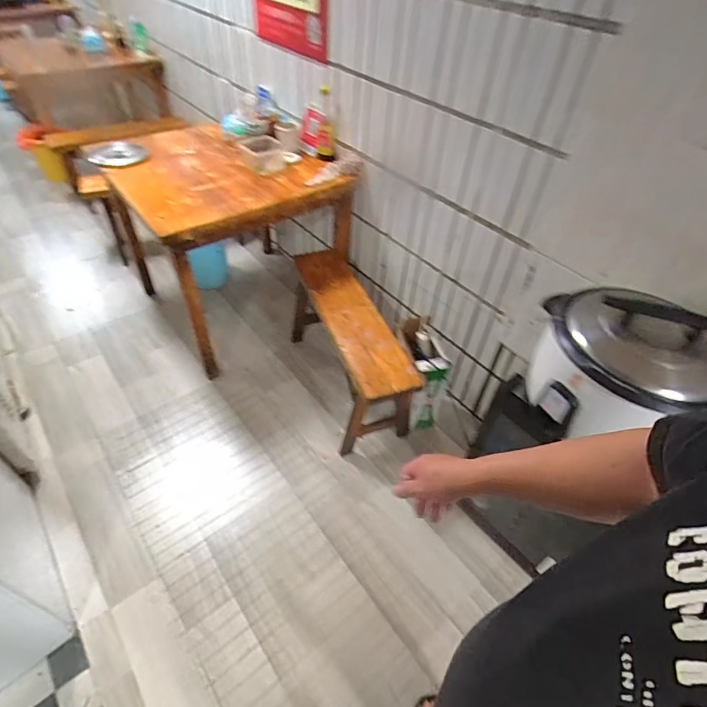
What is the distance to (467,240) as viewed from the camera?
4.354 feet

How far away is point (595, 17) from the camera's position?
35.67 inches

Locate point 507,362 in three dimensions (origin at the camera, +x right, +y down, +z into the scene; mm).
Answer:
(507, 29, 1423)

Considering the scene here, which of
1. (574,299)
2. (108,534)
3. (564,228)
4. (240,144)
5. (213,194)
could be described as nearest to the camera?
(574,299)

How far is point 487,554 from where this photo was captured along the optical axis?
4.412ft

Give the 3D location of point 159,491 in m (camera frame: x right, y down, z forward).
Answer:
(-0.625, 0.445, 1.392)

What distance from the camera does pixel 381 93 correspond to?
4.275ft

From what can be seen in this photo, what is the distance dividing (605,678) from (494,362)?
1288 millimetres

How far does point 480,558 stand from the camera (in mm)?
1337

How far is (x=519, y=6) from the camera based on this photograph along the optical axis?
1025mm

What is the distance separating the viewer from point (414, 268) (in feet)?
5.19

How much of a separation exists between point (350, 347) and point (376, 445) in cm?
44.4

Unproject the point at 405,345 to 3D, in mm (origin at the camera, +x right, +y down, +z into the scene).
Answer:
(176, -27, 1456)

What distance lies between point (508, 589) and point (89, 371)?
68.94 inches

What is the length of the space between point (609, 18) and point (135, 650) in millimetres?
1851

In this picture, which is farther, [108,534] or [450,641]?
[108,534]

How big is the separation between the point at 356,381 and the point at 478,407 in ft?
1.78

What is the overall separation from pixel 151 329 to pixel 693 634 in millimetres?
2151

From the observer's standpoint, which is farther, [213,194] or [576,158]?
[213,194]

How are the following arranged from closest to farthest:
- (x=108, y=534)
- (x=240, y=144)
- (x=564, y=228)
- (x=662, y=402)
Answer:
(x=662, y=402), (x=564, y=228), (x=108, y=534), (x=240, y=144)

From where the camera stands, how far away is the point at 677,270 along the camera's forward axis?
968mm

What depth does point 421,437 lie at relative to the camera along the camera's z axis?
5.347 ft

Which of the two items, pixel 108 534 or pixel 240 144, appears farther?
pixel 240 144
